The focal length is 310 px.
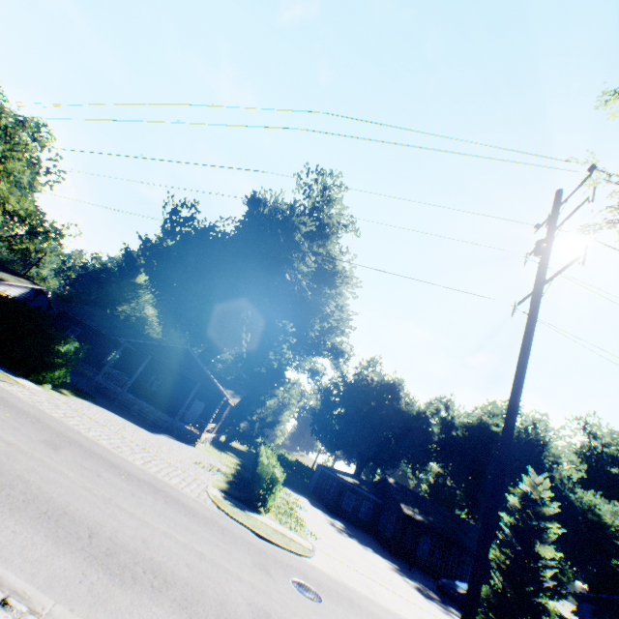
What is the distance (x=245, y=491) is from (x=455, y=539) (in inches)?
798

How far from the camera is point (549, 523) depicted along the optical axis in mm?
17500

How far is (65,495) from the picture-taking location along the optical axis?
7773mm

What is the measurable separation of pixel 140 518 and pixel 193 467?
1035 cm

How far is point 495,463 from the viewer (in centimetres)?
533

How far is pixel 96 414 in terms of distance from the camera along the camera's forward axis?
18.0 metres

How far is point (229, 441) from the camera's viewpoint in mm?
41344

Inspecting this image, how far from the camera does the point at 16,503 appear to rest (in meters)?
6.48

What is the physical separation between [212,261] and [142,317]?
1539 inches

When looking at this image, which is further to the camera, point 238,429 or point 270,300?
point 238,429

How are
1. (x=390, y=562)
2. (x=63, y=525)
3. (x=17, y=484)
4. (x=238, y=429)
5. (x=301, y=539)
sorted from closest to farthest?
(x=63, y=525)
(x=17, y=484)
(x=301, y=539)
(x=390, y=562)
(x=238, y=429)

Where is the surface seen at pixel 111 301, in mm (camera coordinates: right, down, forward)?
(-28658, -1191, 44844)

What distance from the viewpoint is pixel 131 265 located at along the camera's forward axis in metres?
47.8

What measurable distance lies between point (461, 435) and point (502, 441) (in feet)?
137

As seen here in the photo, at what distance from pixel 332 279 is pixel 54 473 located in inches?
1400

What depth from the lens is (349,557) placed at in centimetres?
1759

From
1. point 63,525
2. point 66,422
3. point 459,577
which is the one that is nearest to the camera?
point 63,525

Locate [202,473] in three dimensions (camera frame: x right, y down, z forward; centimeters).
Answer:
(-624, 957, 1806)

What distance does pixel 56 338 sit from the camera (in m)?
17.6

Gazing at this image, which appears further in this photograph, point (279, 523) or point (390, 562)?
point (390, 562)

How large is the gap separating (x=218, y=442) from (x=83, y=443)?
28222 millimetres

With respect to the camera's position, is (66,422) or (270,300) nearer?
(66,422)

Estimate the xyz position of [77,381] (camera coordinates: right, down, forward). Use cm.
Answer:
(-1913, 595, 2556)
